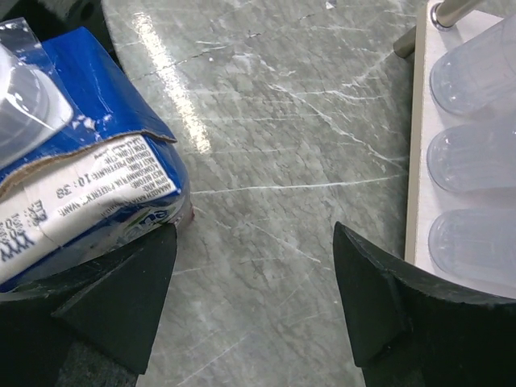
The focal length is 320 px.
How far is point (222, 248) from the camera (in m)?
0.324
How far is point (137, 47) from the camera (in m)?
0.316
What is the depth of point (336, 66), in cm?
36.8
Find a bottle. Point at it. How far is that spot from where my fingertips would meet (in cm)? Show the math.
Where the fingertips would meet: pixel (252, 231), depth: about 14.9 cm
Bottle: pixel (476, 74), depth: about 27.9 cm
Forward = object depth - fingertip depth = 27.9 - 14.9 = 13.0 cm
Right of the fingertips: about 19.4 cm
Down from the fingertips: about -12.3 cm
Distance = sqrt(forward^2 + right^2 + down^2) = sqrt(13.0^2 + 19.4^2 + (-12.3)^2) = 26.4 cm
